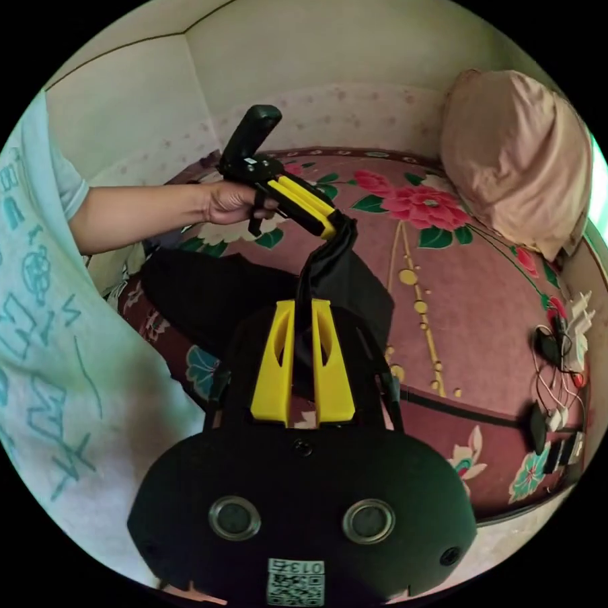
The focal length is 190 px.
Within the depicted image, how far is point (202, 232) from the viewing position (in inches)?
35.35

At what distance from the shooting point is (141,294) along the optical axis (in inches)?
27.62

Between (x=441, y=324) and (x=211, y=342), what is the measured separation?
64.6 cm

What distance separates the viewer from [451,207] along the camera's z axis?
76.4 centimetres

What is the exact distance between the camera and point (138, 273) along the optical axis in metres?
0.80

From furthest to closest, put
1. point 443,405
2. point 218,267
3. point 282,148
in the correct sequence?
1. point 282,148
2. point 218,267
3. point 443,405

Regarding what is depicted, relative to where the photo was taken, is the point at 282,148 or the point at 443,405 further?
the point at 282,148

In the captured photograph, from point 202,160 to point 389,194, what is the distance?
2692mm

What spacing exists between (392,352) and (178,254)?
895mm

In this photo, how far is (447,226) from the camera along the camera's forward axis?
677 mm

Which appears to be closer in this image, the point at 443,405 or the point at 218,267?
the point at 443,405

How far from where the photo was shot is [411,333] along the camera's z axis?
441 millimetres

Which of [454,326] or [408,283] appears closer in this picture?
[454,326]

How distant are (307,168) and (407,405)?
1.61 m

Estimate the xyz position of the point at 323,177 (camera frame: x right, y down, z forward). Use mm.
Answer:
(132, -850, 1105)

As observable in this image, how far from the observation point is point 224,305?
0.55 m

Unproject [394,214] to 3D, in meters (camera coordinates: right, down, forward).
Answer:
(0.420, -0.412, 0.760)

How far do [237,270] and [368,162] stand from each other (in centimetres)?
141.5

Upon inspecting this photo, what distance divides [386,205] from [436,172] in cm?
88.3

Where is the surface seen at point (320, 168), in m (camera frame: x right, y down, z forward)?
(0.130, -1.044, 1.235)

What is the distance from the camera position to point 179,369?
48.1 cm

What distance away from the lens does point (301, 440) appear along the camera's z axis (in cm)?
4.7

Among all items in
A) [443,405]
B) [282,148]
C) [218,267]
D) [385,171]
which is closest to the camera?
[443,405]
